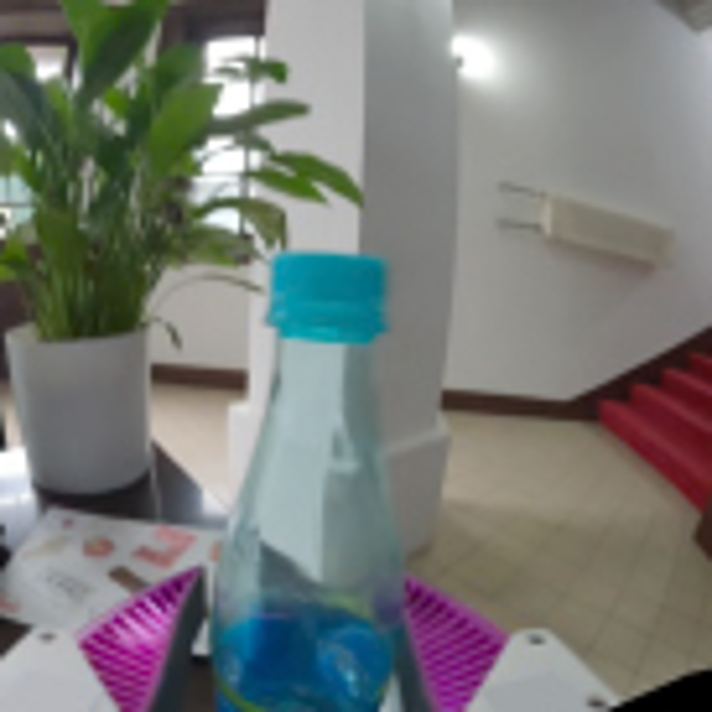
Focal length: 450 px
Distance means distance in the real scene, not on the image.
How long would a straight line from the spot at pixel <454, 532> to the spot at pixel <641, 579> be?
Estimated: 0.77 metres.
Where in the image do you see the white pillar, and how far from the camera (in metres)? If it isn't there, say "not visible".
<356, 49>, 0.92 metres
Say which is more distant from the camera: the broad-leaved green plant near <80, 205> or the spot at pixel <127, 662>. If it isn't there, say "not visible".
Looks like the broad-leaved green plant near <80, 205>.
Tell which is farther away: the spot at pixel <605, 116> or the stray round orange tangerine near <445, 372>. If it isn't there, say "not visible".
not visible
Camera-to-spot at pixel <600, 454> range?
Roughly 2.30 metres.
